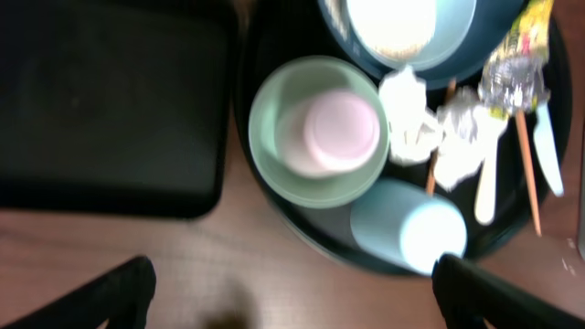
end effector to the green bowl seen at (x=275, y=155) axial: 157 mm.
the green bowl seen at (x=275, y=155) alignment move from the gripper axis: 16 mm to the left, 31 mm down.
